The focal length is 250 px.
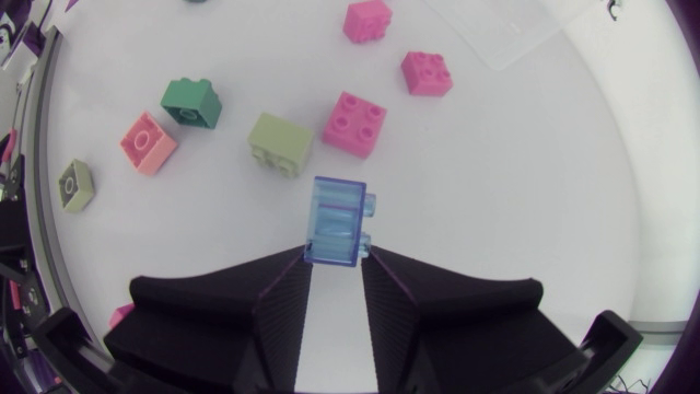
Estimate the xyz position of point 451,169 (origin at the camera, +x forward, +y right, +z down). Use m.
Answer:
(0.173, 0.083, -0.011)

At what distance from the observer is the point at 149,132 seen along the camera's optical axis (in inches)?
5.05

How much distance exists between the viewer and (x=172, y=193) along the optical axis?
0.461 ft

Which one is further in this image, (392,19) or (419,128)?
(392,19)

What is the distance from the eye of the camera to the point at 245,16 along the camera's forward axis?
0.582 ft

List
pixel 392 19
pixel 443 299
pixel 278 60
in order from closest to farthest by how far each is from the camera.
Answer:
pixel 443 299 → pixel 278 60 → pixel 392 19

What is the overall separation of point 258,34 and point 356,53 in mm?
84

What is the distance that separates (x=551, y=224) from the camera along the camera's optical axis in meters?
0.181

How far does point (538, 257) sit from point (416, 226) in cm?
14.2

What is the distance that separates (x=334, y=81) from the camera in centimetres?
17.4

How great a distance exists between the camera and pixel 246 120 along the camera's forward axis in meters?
0.158

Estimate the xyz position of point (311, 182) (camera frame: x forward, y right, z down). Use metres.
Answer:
(0.156, -0.018, -0.001)

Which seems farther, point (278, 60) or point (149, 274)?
point (278, 60)

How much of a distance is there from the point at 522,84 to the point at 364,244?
27.0 cm

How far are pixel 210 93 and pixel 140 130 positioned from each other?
0.199ft

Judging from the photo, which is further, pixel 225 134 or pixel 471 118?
pixel 471 118

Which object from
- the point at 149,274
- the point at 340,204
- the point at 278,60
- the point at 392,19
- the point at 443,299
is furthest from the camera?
the point at 392,19

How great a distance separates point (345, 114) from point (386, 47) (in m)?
0.093

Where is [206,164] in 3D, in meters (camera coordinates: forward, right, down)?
(0.148, -0.089, -0.013)

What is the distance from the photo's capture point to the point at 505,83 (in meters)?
0.207

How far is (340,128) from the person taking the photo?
0.468 ft

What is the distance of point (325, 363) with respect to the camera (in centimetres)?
13.2

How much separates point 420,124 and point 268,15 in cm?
16.4
